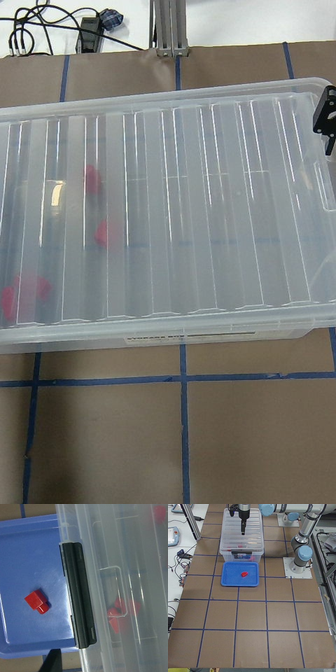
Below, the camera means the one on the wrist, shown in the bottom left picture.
L/R offset to the latch near [78, 597] from the tips? Give it in inches. Return JSON. Positive means right.
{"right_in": -2.3}
Sideways adjustment for the block near [36, 601]? Give it in inches. Return JSON. Count right as positive.
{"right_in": -7.1}
Based on the wrist camera, what up or down move of the end effector aligns it with the latch near [78, 597]? Give it in inches. Return JSON. Positive means up.
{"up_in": 0.4}
Report the depth value at the latch near [78, 597]. Give it in inches. Return JSON.
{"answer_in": 12.8}
Is the block near [36, 601] still farther away than 30 in along the line the tool tip is pointing? Return JSON.
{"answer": false}
